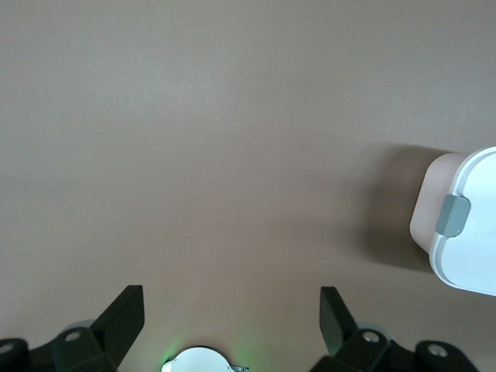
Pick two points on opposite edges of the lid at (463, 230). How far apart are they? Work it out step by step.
True size ≈ 19.0 cm
Edges: (463, 163), (463, 288)
Size in the image = 288 − 163 = 125 px
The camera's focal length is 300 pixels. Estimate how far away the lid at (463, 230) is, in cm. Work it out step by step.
Depth = focal length × true size ÷ size in the image = 300 × 19.0 ÷ 125 = 45.6 cm
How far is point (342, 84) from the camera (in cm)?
54.5
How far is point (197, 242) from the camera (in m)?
0.607
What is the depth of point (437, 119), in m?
0.550
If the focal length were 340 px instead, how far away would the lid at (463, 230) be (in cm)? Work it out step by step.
Depth = focal length × true size ÷ size in the image = 340 × 19.0 ÷ 125 = 51.7 cm
